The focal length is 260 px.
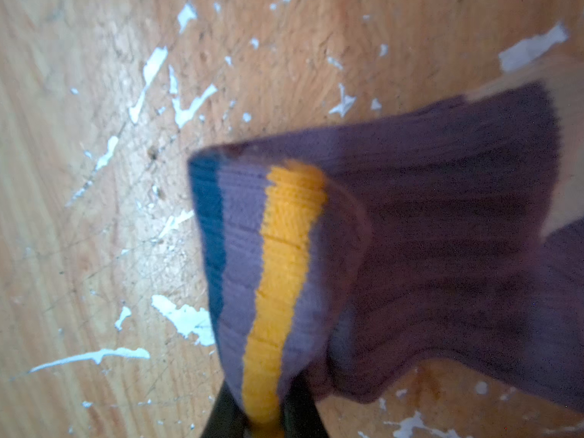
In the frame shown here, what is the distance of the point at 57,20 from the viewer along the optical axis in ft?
0.220

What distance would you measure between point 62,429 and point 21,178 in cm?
10.5

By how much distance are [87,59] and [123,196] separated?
4.0cm

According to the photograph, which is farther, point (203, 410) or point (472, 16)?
point (203, 410)

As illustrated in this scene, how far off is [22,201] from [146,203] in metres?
0.043

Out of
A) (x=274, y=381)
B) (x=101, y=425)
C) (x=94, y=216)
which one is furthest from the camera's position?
(x=101, y=425)

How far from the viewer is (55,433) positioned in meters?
0.105

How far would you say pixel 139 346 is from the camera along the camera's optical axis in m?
0.098

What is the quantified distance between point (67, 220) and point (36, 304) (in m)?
0.036

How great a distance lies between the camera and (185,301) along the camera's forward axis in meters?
0.095

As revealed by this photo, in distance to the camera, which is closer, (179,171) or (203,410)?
(179,171)

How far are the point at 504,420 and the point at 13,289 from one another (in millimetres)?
210

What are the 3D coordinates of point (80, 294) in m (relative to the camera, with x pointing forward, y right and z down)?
(0.089, -0.080, 0.027)

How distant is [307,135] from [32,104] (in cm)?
8.8

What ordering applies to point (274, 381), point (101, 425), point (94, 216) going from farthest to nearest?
point (101, 425)
point (94, 216)
point (274, 381)

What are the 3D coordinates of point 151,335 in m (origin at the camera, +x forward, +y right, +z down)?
(0.097, -0.056, 0.043)

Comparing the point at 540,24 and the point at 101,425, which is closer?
the point at 540,24

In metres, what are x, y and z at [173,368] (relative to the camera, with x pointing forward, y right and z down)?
(0.102, -0.049, 0.058)

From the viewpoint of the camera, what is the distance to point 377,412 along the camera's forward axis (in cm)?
11.9

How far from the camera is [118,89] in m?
0.074

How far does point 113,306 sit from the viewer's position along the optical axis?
9.2cm

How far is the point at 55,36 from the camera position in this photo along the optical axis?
0.068 m

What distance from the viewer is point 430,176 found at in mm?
90
